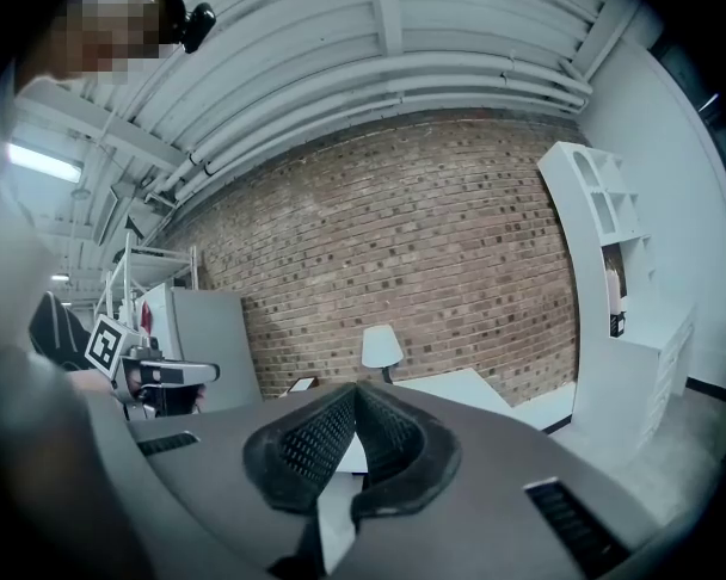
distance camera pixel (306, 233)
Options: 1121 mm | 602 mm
1121 mm

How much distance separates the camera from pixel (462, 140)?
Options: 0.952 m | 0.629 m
0.952 m

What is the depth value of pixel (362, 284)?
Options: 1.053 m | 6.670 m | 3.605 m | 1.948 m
1.053 m

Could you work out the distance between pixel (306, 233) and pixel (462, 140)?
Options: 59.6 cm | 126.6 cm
126.6 cm

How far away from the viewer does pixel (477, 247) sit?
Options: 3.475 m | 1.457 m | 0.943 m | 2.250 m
0.943 m

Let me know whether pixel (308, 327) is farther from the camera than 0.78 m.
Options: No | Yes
Yes

